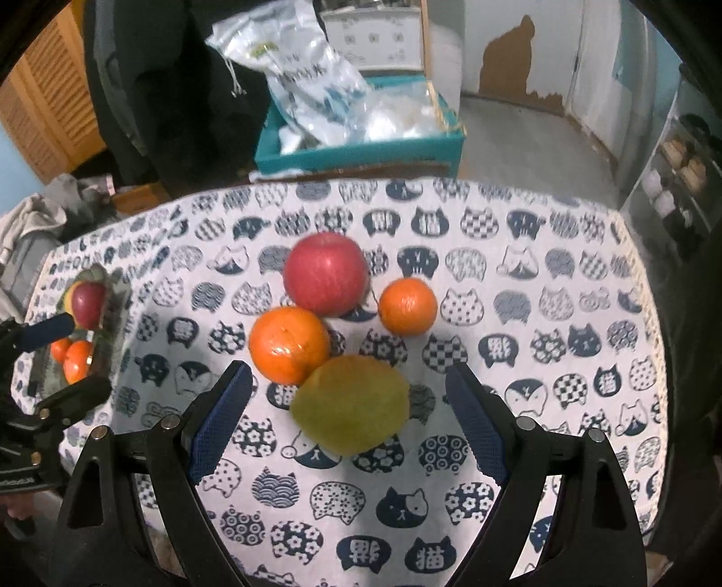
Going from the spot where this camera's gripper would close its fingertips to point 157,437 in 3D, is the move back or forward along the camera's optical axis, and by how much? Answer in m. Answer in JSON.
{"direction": "back", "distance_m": 0.069}

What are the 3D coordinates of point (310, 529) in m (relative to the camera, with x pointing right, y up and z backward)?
(-0.029, -0.180, -0.152)

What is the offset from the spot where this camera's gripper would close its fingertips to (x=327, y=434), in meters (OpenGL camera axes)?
(-0.015, -0.055, -0.033)

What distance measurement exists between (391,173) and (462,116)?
968 millimetres

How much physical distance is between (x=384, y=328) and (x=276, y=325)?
0.315 ft

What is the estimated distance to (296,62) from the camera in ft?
1.239

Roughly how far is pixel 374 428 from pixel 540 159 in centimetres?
121.4

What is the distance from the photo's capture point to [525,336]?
217 mm

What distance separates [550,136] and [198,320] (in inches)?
60.56

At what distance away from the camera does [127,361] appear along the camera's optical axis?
0.744 feet

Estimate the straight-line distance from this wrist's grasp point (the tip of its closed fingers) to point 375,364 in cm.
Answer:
5.6

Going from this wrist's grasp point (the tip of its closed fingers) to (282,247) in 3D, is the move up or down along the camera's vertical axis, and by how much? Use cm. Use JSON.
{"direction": "up", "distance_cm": 8.5}

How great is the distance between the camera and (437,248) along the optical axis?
0.877 ft

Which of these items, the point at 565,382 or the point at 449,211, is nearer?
the point at 565,382

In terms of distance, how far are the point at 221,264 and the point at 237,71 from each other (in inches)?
14.63

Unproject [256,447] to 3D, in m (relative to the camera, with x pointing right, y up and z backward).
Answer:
(-0.078, -0.131, -0.200)

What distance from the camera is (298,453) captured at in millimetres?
197

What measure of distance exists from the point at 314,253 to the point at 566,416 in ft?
0.850

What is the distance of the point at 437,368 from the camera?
22.1 cm

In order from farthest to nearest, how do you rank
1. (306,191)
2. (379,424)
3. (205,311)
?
(306,191), (205,311), (379,424)

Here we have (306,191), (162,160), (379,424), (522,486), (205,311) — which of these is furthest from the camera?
(162,160)

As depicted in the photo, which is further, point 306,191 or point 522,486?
point 306,191

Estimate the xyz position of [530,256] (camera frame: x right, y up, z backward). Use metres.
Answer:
(0.189, 0.038, -0.245)

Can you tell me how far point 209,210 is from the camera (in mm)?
316

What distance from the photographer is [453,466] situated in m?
0.176

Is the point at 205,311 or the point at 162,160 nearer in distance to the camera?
the point at 205,311

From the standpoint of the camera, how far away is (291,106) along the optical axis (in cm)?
41.8
